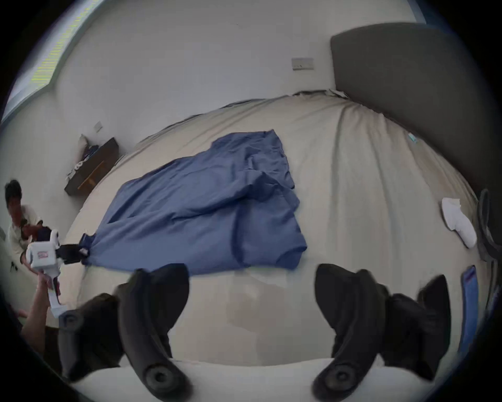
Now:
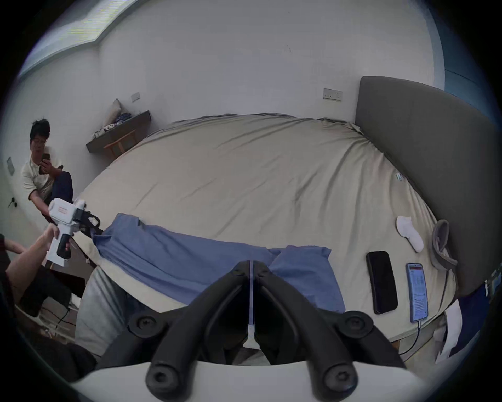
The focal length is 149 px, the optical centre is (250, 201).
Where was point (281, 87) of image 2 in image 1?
[243, 70]
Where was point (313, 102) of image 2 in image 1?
[283, 78]
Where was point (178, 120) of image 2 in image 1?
[145, 138]
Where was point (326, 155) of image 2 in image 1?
[314, 128]
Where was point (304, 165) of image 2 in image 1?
[285, 149]
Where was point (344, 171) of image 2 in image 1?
[347, 143]
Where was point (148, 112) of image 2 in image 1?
[113, 139]
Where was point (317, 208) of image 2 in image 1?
[320, 223]
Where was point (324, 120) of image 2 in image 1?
[300, 93]
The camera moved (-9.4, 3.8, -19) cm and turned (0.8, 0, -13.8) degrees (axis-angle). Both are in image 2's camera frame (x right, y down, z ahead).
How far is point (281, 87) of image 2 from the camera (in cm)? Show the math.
Match in image 1: (243, 70)
Lens distortion: too large to triangulate
Estimated depth ≈ 103.3 cm
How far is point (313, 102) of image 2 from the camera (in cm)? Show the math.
Match in image 1: (283, 78)
Lens distortion: too large to triangulate
Estimated depth ≈ 106.4 cm
